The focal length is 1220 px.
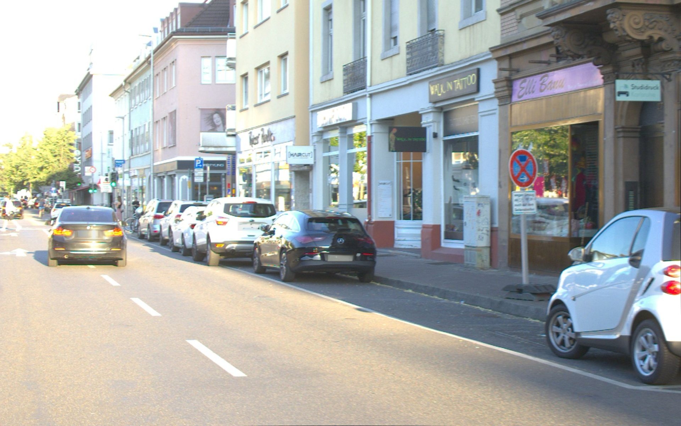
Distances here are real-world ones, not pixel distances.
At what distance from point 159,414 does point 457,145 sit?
67.8ft

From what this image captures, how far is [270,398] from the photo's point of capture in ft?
31.6

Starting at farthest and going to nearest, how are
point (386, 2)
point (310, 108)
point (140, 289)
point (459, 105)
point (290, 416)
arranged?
point (310, 108) > point (386, 2) > point (459, 105) > point (140, 289) > point (290, 416)

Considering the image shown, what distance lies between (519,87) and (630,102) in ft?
20.4

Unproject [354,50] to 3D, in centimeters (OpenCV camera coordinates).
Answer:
(48, -472, 3646)

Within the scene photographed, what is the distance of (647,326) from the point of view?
10.9 metres

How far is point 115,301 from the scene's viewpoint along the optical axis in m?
18.7

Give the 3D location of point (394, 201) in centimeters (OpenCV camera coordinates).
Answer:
(156, -19, 3342)

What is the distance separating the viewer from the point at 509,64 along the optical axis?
24.8m

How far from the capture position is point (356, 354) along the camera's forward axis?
41.5ft

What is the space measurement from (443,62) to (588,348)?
16.9 meters

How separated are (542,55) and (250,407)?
15455 mm

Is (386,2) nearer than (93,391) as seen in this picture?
No

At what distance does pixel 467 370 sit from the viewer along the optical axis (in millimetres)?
11476

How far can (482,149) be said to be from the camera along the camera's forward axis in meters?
30.7

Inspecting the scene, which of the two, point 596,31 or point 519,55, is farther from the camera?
point 519,55

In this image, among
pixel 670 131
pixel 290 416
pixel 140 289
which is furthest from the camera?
pixel 140 289

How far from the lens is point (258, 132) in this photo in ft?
167

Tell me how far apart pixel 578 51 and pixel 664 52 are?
60.7 inches

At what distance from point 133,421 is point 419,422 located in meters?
2.03

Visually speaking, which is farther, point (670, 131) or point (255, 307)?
point (670, 131)

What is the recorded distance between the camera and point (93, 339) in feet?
44.1

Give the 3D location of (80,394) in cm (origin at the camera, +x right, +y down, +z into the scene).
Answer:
(-205, 147, 966)
